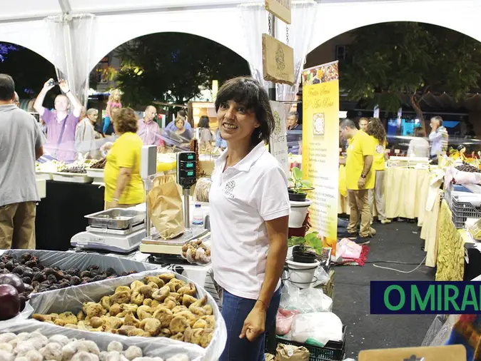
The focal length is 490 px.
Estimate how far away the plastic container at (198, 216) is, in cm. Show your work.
Opposite edges: (198, 203), (198, 226)
Actual size ≈ 14.5 cm
Size in pixels = 226 - 203 = 23 px
Depth = focal length * actual size / size in pixels = 490 * 14.5 / 23 = 308.9 cm
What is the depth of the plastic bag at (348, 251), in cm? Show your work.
Opposite edges: (331, 256), (360, 256)
Actual size ≈ 32.1 cm
Size in pixels = 360 - 331 = 29 px
Depth = focal length * actual size / size in pixels = 490 * 32.1 / 29 = 542.4 cm
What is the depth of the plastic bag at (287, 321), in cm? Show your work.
Opposite edges: (281, 308), (281, 335)
Actual size ≈ 14.6 cm
Size in pixels = 335 - 308 = 27 px
Depth = focal length * actual size / size in pixels = 490 * 14.6 / 27 = 265.0 cm
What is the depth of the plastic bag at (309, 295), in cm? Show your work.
Opposite edges: (281, 294), (332, 306)
Actual size ≈ 30.4 cm
Size in pixels = sqrt((332 - 281)^2 + (306 - 294)^2) = 52 px
Depth = focal length * actual size / size in pixels = 490 * 30.4 / 52 = 286.5 cm
